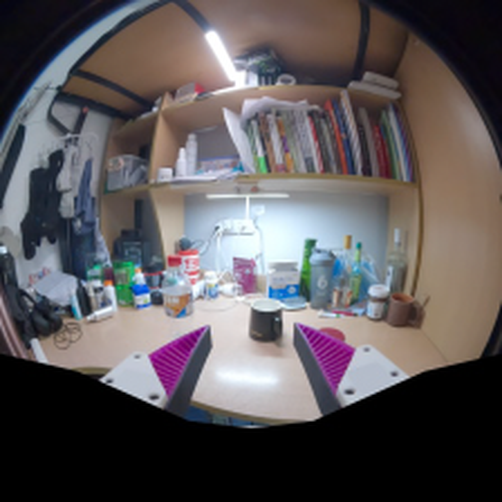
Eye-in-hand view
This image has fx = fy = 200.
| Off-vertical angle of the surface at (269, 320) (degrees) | 3 |
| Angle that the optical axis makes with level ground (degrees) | 8 |
